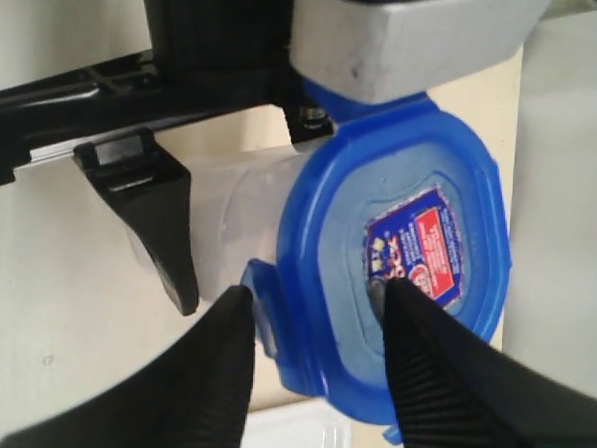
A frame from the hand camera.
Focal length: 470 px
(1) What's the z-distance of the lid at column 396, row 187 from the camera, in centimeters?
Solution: 12.4cm.
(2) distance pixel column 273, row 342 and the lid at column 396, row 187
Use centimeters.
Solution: 5.0cm.
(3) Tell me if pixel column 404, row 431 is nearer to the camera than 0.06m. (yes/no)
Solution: No.
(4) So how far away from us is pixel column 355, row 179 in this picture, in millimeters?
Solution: 115mm.
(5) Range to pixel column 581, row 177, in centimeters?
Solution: 44.3cm.
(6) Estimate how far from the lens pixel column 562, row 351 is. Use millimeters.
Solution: 455mm.
